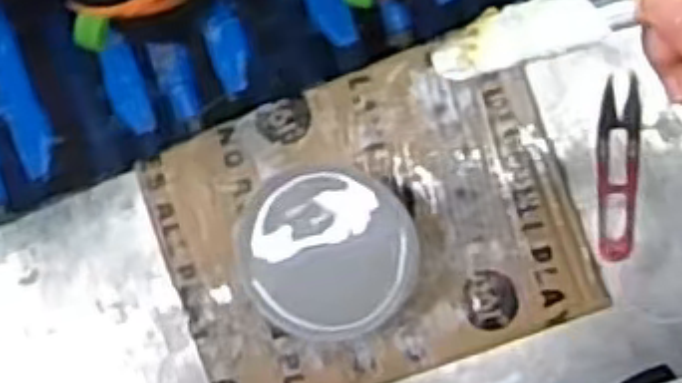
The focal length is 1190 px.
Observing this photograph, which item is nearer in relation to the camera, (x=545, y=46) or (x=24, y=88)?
(x=545, y=46)

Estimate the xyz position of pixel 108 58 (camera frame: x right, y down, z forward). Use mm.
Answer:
(-148, -84, 763)

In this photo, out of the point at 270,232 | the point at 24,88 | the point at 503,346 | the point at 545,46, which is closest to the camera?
the point at 545,46

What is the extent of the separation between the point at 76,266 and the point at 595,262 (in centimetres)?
31.1

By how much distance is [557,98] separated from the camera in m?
0.680

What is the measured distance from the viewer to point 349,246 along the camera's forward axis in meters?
0.632

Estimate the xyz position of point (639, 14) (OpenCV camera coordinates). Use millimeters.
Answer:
(89, -53, 360)

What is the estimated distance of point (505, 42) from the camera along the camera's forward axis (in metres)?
0.379

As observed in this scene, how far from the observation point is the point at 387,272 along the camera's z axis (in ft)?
2.066

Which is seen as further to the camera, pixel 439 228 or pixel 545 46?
pixel 439 228

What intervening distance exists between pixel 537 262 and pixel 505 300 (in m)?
0.029

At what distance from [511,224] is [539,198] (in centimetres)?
2.1

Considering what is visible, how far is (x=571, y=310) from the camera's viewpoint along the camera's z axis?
671mm

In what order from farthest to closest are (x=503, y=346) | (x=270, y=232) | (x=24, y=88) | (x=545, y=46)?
(x=24, y=88)
(x=503, y=346)
(x=270, y=232)
(x=545, y=46)

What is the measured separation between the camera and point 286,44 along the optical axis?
959 millimetres

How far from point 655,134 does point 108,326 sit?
34.2 centimetres

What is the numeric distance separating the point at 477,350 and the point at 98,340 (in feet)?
0.751

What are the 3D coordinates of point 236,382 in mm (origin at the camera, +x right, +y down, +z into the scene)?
(-62, 112, 693)

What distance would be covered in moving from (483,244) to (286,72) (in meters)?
0.336

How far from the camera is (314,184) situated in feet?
2.097

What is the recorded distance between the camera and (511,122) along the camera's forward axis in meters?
0.676

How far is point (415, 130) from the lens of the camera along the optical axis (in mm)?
686
